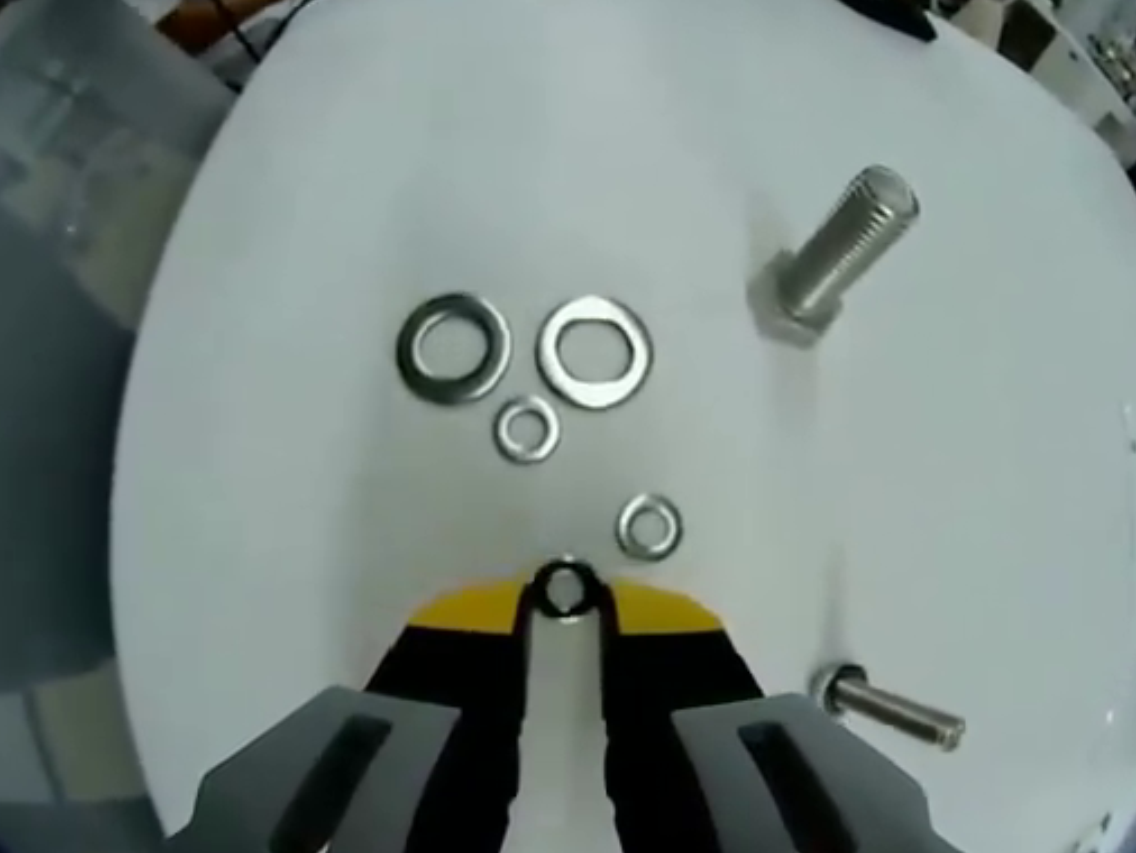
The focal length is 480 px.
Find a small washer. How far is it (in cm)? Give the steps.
Location: (526, 405)
Edges: (527, 396), (527, 463)
Size in pixels = 463 - 396 = 67 px
Physical size ≈ 1.9 cm
Depth = focal length × physical size / size in pixels = 480 × 1.9 / 67 = 13.6 cm
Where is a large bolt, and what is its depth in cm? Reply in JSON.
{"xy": [795, 297], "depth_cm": 12.8}
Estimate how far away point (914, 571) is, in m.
0.12
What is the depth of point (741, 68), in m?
0.19
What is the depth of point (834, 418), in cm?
13.5
